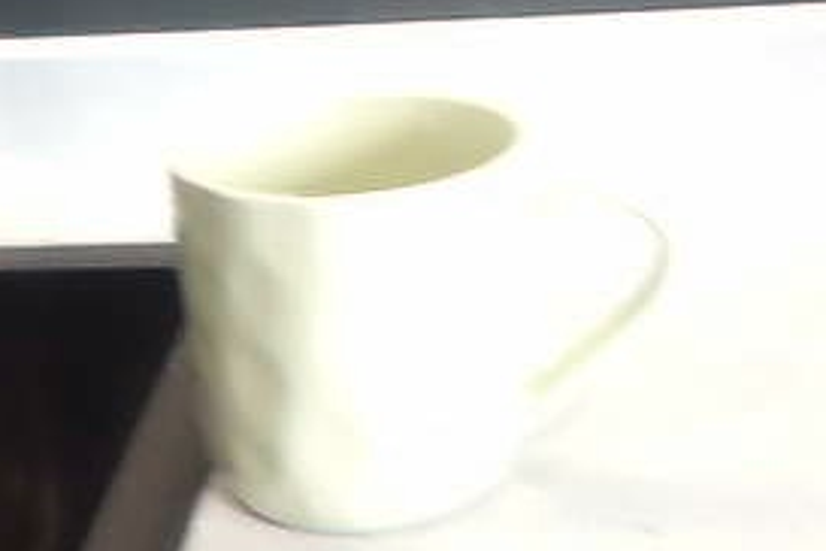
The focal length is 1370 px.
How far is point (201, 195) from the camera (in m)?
0.311
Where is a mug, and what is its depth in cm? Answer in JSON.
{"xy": [376, 289], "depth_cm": 30.5}
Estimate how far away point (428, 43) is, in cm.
59.3
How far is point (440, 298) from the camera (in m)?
0.310
